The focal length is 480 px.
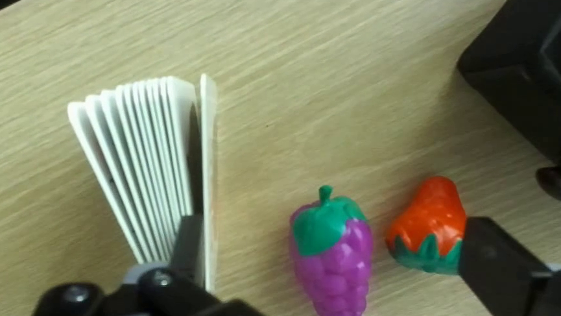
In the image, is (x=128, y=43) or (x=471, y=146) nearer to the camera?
(x=128, y=43)

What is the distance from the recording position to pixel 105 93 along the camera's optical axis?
15.9 cm

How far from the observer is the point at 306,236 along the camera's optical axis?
23.4cm

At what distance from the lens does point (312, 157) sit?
0.269 m

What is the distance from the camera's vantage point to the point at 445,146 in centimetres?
27.5

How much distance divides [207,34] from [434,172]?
0.486 ft

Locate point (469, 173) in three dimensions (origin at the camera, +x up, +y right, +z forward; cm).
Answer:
(-0.9, 10.7, 27.8)

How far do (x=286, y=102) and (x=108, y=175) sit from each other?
0.125m

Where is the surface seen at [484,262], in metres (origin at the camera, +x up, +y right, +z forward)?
(-0.032, 0.062, 0.150)

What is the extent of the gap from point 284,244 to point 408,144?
9.0cm

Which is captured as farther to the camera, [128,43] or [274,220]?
[274,220]

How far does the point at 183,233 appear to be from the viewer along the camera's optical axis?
0.138 m

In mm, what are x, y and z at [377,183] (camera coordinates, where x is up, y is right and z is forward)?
(-15, 54, 274)

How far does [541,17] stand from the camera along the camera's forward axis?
0.713ft

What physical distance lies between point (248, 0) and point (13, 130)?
0.144 metres

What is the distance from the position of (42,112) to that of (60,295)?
17.7 cm

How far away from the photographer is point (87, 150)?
0.158m

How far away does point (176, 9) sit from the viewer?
0.820 ft

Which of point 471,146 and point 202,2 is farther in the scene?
point 471,146

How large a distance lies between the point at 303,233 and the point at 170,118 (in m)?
0.105

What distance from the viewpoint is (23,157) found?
251mm
